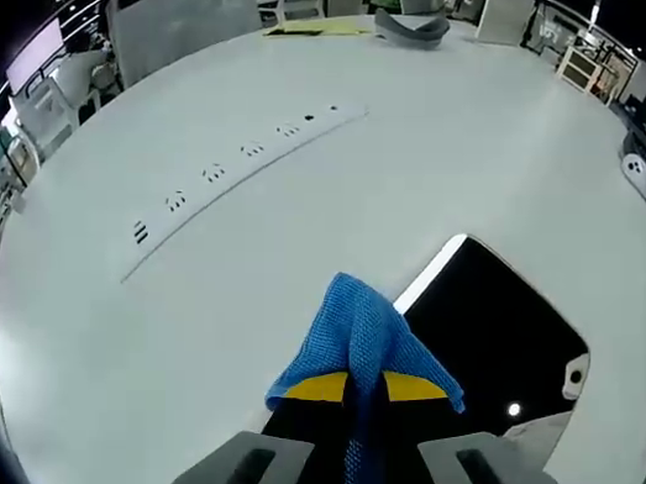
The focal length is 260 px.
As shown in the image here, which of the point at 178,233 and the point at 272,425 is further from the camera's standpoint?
the point at 178,233

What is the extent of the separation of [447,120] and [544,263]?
19.7 centimetres

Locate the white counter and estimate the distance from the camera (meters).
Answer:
[319,227], 0.182 meters

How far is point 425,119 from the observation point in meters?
0.261

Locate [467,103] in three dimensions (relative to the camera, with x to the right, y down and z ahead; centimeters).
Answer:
(19.8, -20.5, 29.4)

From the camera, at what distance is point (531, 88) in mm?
393

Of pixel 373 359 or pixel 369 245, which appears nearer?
pixel 373 359

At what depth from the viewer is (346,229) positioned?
0.593 ft

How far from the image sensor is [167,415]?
0.116 meters

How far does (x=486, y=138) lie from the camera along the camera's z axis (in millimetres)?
245

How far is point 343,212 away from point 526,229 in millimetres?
164

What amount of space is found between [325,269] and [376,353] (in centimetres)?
6.9

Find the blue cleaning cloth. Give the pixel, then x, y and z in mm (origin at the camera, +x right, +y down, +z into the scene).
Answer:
(362,351), at (17, 49, 108)

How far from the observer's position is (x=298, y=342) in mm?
141

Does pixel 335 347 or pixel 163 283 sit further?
pixel 163 283

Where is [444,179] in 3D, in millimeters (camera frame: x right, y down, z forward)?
(105, -57, 208)

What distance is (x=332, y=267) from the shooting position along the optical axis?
166 mm

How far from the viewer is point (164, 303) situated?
156mm

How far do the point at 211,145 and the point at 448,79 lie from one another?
0.377 metres
